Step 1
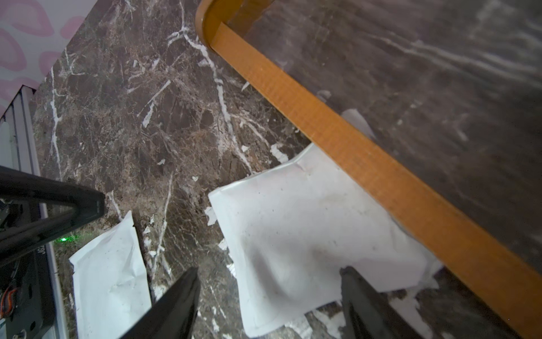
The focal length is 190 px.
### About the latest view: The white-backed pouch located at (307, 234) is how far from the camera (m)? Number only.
0.116

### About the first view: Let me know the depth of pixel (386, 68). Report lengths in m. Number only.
0.124

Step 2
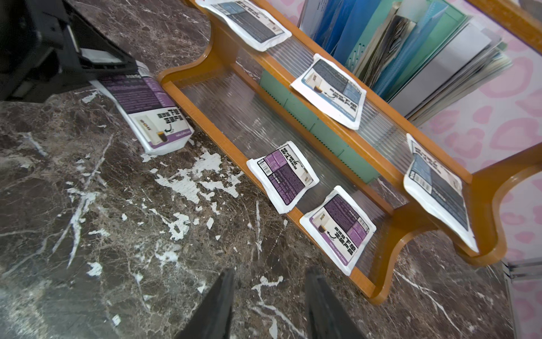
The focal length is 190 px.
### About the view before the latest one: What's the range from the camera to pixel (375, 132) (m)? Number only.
0.120

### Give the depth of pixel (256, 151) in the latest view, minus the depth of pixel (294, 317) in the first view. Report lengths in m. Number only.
0.254

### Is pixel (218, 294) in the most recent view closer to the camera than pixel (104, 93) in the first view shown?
yes

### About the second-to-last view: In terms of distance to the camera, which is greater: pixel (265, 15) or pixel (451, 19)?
pixel (265, 15)

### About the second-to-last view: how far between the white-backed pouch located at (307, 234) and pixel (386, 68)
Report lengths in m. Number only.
0.113

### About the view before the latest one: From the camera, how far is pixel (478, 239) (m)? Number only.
0.077

